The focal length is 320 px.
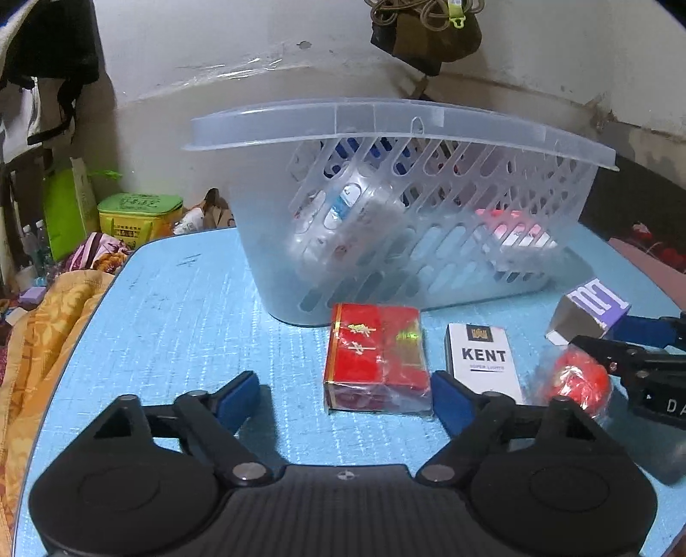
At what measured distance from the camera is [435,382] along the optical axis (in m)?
0.136

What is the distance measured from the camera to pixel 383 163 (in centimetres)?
13.2

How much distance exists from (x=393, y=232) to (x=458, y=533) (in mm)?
145

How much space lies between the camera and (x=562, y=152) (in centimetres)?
13.2

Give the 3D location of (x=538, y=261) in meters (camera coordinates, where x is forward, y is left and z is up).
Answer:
(0.206, -0.146, 0.032)

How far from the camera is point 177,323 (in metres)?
0.202

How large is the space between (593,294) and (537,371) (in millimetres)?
66

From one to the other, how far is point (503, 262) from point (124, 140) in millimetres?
1100

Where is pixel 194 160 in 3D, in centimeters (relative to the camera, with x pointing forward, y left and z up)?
(83.8, 45.9, 44.5)

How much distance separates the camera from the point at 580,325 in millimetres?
152

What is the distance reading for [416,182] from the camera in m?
0.143

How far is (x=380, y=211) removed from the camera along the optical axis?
0.499 feet

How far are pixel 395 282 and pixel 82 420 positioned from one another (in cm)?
21.0

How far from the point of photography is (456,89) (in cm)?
77.9

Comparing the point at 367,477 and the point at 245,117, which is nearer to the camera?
the point at 367,477

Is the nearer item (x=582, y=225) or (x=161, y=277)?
(x=161, y=277)

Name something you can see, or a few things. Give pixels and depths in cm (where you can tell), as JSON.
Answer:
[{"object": "white KENT pack", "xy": [479, 355], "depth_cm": 15.5}, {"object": "green tin", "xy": [137, 209], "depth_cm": 77.1}, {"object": "clear slotted basket", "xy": [386, 124]}, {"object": "purple box", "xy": [596, 304], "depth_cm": 15.1}, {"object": "blue table", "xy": [171, 321], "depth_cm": 20.3}, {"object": "red pack", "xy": [373, 355], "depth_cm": 14.6}]

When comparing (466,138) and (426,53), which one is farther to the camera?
(426,53)
